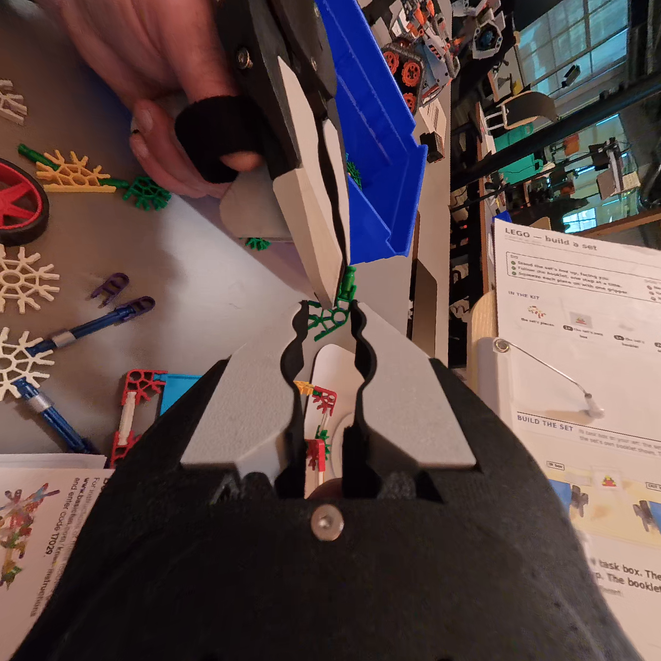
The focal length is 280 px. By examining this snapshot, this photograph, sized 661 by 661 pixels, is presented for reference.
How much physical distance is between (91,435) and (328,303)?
167 millimetres

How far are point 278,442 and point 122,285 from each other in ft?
0.610

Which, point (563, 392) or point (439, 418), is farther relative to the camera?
point (563, 392)

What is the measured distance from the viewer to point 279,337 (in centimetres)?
10.4

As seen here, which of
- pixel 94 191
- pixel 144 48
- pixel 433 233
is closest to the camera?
pixel 144 48

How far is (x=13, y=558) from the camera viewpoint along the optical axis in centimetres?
13.0

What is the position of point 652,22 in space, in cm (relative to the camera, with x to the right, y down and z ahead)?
(467.0, -447.9, 402.6)

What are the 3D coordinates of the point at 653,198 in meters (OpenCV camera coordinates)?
(5.120, -2.102, 4.402)

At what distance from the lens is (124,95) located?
0.484 feet

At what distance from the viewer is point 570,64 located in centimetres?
496.7

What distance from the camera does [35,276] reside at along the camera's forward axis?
158 millimetres

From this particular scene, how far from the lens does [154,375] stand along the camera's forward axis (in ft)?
0.631

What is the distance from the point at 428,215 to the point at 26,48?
630 millimetres

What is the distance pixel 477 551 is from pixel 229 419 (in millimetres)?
59

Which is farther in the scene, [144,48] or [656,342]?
[656,342]

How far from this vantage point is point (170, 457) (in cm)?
6.4

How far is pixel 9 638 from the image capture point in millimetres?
126

